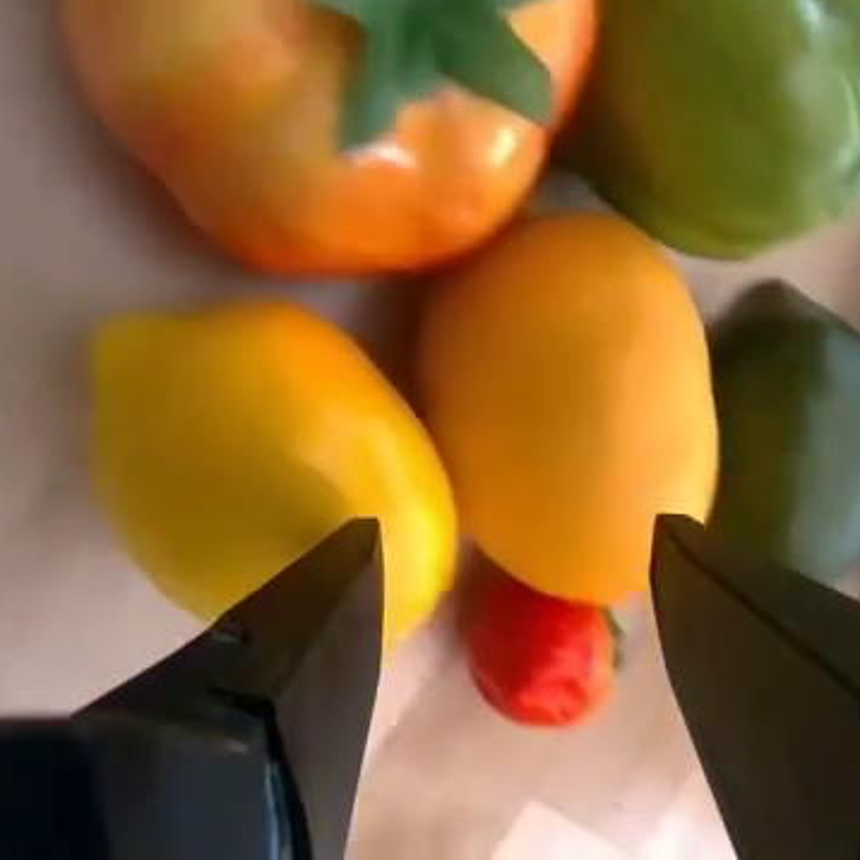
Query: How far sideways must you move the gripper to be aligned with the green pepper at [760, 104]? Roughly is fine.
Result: 4 centimetres right
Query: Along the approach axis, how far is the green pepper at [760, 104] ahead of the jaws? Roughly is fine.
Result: 4 centimetres
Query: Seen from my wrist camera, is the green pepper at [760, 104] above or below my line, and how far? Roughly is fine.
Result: 6 centimetres up
